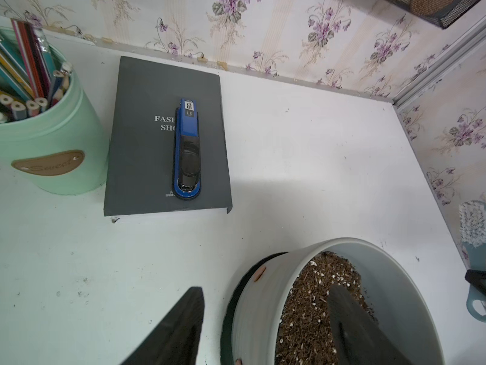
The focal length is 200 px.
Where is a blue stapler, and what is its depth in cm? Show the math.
Location: (187, 146)
Opposite edges: (186, 199), (188, 99)
Size in the image = sqrt((188 - 186)^2 + (199 - 99)^2) = 100 px
True size ≈ 14.9 cm
Depth = focal length * true size / size in the image = 200 * 14.9 / 100 = 29.8 cm
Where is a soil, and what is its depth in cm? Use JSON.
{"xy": [305, 345], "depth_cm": 23.8}
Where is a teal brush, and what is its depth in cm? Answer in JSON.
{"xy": [475, 216], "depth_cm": 31.1}
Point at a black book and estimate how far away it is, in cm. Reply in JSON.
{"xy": [155, 85], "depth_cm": 35.9}
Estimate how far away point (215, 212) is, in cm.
35.4
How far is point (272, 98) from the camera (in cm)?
51.4
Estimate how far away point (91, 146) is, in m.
0.251
